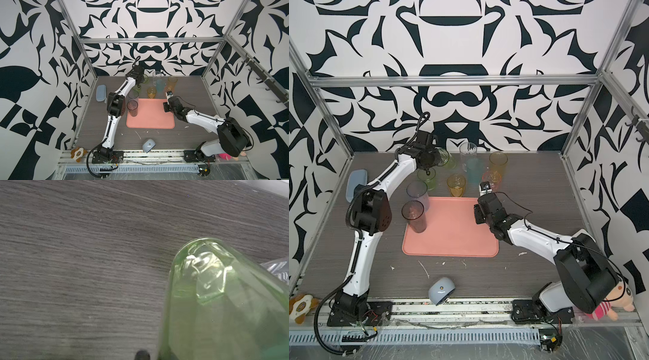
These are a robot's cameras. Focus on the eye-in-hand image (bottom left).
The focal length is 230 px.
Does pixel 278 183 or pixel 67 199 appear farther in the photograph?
pixel 278 183

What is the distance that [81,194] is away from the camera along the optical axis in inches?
7.66

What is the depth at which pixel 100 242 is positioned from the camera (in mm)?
198

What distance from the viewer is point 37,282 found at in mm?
184

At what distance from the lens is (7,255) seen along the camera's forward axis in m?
0.178

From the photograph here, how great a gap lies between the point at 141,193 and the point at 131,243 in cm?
4.7

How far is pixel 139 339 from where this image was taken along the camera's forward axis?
205 millimetres

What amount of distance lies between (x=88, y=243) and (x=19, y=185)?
7.0 centimetres

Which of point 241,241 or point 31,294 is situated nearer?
point 31,294

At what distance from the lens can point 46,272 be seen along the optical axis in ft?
0.609

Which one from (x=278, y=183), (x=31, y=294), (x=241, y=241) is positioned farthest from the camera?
(x=278, y=183)

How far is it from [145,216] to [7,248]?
115mm

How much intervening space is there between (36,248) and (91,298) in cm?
5.7

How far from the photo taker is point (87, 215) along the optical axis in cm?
19.5

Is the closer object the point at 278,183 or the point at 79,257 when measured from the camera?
the point at 79,257

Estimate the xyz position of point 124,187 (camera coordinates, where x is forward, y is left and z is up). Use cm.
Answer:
(20.5, 1.8, 7.3)

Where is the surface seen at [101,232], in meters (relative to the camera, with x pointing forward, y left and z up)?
(0.198, 0.037, 0.032)

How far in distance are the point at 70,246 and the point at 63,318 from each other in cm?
5.4

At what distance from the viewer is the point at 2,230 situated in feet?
0.584

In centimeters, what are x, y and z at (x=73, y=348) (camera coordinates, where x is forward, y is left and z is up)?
(19.0, 5.4, -5.6)

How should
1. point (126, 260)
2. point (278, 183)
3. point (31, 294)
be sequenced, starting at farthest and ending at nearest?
point (278, 183)
point (126, 260)
point (31, 294)

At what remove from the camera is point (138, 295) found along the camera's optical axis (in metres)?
0.205

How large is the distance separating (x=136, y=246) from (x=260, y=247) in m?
0.141
